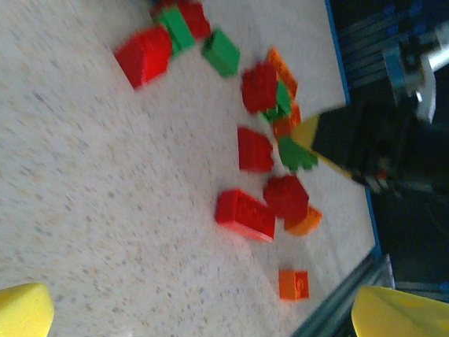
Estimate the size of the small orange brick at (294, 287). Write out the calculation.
Physical size ≈ 3.2 cm
Opposite edges: (294, 270), (294, 301)
Size in the image = 301 - 270 = 31 px
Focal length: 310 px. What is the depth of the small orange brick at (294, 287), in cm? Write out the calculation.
Distance = focal length × physical size / size in the image = 310 × 3.2 / 31 = 32.0 cm
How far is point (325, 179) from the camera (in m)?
0.467
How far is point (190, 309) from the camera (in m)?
0.242
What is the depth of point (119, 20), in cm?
23.4
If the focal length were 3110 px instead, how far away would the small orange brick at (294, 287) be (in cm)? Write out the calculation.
Distance = focal length × physical size / size in the image = 3110 × 3.2 / 31 = 321.0 cm
